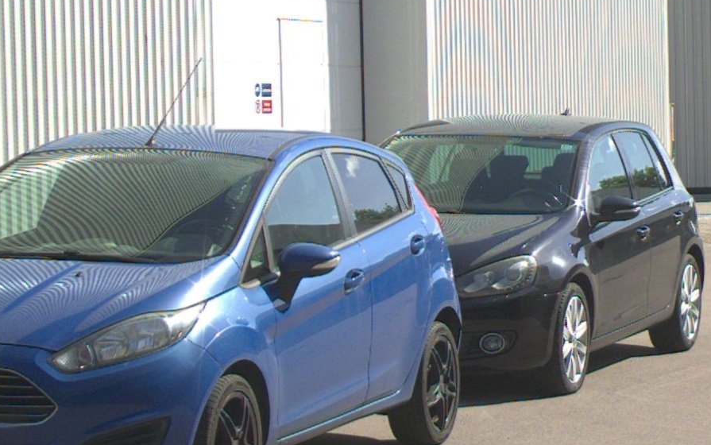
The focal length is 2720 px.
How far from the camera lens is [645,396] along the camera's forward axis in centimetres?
1474

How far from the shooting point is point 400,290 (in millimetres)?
11733

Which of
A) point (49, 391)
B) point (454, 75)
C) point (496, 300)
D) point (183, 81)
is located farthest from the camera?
point (454, 75)

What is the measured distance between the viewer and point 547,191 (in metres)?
17.2

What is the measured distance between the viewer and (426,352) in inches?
476

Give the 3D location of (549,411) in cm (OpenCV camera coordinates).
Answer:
(100, 97, 1407)

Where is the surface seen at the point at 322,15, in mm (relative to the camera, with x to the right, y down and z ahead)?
(-307, -1896, 25069)

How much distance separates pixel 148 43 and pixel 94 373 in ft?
34.4

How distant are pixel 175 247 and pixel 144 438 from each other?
250 cm

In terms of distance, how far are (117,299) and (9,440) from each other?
69 cm

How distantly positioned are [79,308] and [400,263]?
2138mm

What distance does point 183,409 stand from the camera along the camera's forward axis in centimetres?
983

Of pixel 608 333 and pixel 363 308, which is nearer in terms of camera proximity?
pixel 363 308

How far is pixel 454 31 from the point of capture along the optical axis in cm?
2645

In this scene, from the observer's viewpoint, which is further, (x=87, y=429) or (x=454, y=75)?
(x=454, y=75)

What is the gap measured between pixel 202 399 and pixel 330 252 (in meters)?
1.10

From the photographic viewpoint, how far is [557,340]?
1428 cm

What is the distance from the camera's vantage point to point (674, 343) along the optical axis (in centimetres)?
1708

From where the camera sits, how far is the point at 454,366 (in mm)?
12523

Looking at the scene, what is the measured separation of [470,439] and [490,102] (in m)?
14.9

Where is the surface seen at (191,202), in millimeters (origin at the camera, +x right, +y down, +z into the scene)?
(-779, -97, 13023)

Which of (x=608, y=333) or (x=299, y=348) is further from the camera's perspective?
(x=608, y=333)

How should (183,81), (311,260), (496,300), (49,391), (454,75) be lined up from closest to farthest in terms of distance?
(49,391) → (311,260) → (496,300) → (183,81) → (454,75)
